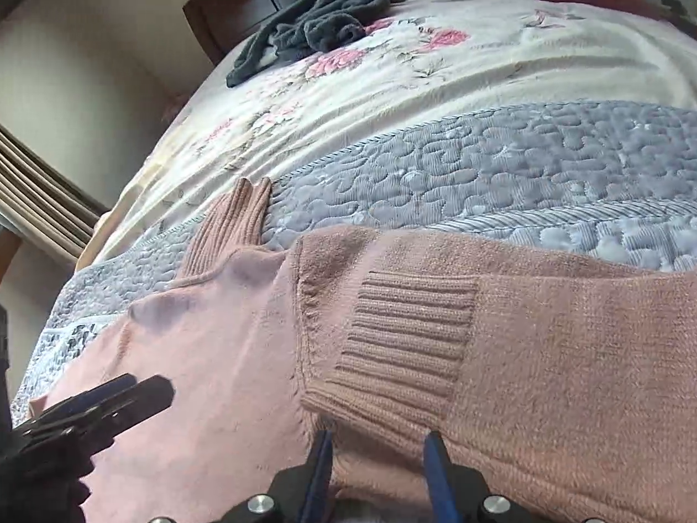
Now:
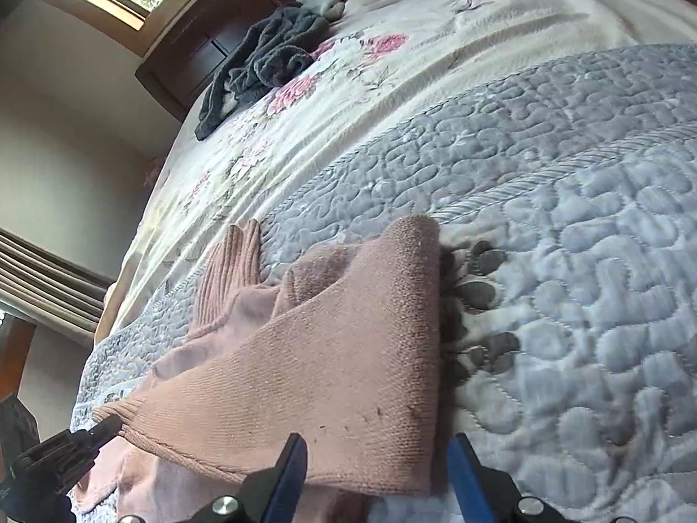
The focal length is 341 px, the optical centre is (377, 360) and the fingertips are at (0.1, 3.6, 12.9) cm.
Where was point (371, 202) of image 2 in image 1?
[399, 189]
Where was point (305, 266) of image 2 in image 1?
[317, 239]
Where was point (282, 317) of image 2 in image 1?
[283, 289]
